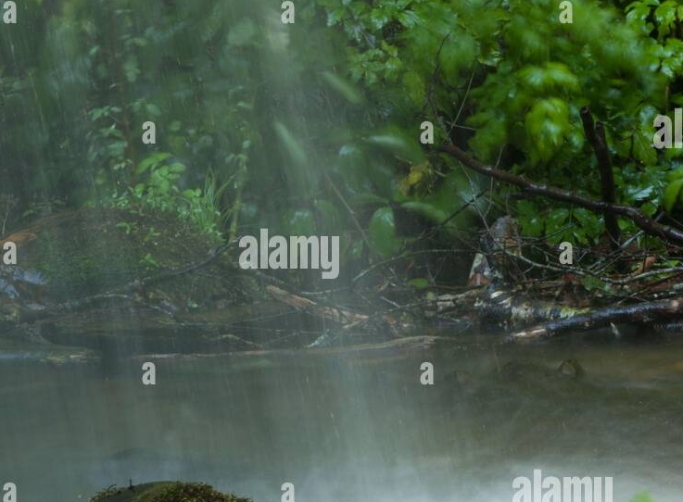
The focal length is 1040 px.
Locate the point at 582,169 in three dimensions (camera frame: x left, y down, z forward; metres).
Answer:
(-1.11, -0.37, 4.88)

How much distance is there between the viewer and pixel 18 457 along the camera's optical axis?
10.4 feet

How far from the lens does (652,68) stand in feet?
14.9

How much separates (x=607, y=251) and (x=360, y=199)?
1.12 m

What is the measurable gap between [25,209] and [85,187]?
355mm

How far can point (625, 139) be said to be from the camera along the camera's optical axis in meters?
4.65

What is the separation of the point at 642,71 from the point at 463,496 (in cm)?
249

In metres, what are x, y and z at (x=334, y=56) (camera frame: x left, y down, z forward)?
(0.04, -0.92, 4.97)

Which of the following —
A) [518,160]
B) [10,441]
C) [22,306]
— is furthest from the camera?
[518,160]

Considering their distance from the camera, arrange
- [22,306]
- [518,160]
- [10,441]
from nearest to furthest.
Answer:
[10,441] → [22,306] → [518,160]

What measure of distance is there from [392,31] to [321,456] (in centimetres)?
268

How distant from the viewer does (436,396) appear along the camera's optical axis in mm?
3565

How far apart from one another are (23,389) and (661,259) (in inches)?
102

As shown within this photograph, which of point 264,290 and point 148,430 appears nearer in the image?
point 148,430

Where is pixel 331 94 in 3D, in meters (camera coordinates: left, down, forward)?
(0.05, -0.75, 5.03)

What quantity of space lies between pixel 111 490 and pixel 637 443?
1695 mm

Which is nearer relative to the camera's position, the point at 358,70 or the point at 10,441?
the point at 10,441

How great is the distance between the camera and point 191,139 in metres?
5.42

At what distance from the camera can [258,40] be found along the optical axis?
4.99 m

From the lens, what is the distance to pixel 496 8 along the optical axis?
470 centimetres

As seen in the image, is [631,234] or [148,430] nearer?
[148,430]

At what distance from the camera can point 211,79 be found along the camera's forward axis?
5.26 meters

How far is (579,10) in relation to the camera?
15.0 ft
